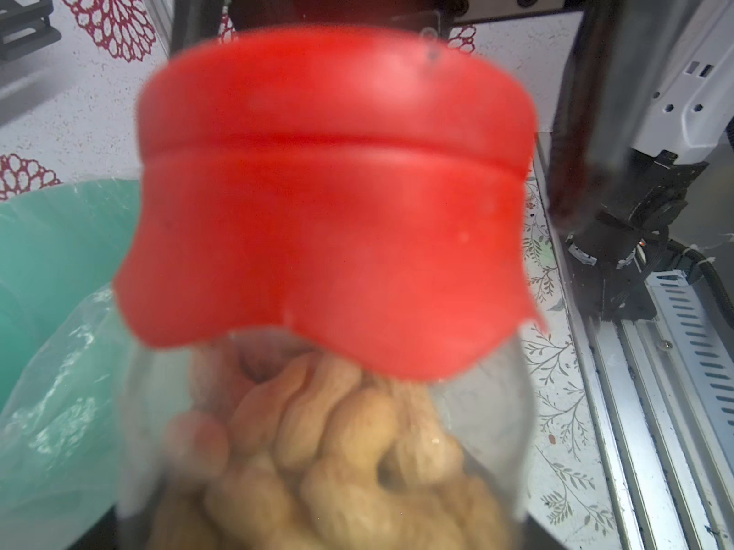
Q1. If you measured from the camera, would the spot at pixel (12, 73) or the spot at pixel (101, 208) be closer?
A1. the spot at pixel (101, 208)

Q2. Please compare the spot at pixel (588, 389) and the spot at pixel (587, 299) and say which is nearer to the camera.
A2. the spot at pixel (588, 389)

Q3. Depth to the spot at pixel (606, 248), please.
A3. 43.5 cm

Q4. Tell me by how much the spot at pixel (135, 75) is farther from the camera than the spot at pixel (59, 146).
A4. 12.5 cm

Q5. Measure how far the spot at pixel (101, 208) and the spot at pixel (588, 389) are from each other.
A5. 49.8 cm

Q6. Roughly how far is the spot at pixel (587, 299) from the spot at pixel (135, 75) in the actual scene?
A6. 85.6 cm

